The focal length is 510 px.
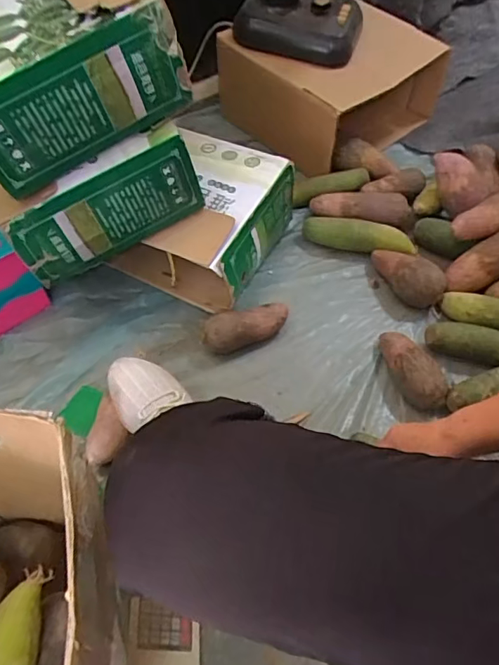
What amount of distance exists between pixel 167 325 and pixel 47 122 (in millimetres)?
370

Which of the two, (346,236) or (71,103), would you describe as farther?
(346,236)

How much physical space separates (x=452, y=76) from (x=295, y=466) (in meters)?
1.374

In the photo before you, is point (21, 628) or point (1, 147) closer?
point (21, 628)

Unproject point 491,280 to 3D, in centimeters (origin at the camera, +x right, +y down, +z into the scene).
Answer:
(40.4, -8.6, 85.4)

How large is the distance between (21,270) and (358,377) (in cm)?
53.5

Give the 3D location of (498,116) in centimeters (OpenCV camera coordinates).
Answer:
(59.1, -51.3, 121.4)

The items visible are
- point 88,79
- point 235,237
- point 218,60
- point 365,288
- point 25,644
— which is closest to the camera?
point 25,644

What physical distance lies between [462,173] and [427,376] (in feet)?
1.345

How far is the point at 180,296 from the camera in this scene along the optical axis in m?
0.887

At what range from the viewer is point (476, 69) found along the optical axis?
4.427 ft

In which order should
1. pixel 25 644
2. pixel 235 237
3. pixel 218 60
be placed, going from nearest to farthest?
pixel 25 644
pixel 235 237
pixel 218 60

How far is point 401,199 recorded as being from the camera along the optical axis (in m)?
0.954

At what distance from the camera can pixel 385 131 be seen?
1260mm

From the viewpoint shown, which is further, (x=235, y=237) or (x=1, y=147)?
(x=235, y=237)

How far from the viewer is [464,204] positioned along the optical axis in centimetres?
95.7

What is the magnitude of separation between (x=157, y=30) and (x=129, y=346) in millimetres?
446

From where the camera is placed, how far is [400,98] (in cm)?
116.3

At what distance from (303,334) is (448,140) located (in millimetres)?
661

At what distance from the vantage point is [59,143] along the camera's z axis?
24.45 inches

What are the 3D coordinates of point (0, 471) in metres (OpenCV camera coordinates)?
(-0.208, 0.116, 0.427)

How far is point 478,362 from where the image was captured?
799 mm

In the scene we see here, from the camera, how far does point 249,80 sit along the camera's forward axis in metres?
1.065
